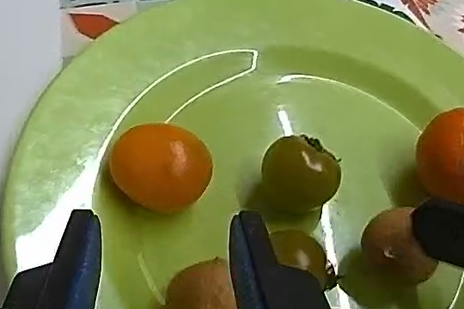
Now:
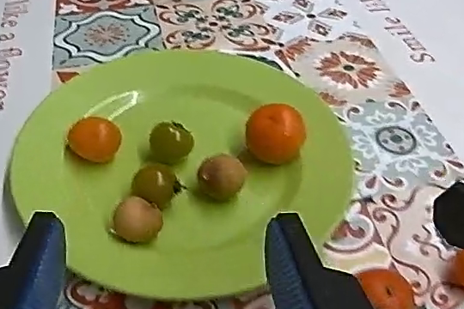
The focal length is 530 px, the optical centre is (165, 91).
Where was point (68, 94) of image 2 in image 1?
[109, 63]
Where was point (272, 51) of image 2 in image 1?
out of view
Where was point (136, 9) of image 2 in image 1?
out of view
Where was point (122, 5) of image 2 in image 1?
out of view
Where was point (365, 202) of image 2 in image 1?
out of view
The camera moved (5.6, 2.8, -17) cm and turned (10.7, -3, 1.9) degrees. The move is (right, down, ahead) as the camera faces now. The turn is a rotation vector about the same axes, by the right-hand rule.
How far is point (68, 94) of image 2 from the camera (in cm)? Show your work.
In image 1: (109, 63)
Lens distortion: small
With the camera's turn undone = (109, 63) rotated by (-10.7, 3, -1.9) degrees = (137, 164)
Shift in y = 164 − 94 = 70 px
Pixels from centre = 164 − 91 = 73 px
Depth = (focal length × move down − pixels from centre × move ahead) ÷ shift = (530 × 2.8 − 73 × (-17)) ÷ 70 = (1484 − (-1241)) ÷ 70 = 2725 ÷ 70 = 38.9 cm
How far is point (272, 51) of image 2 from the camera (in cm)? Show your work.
In image 1: out of view, so can't triangulate
Estimated depth ≈ 45.5 cm
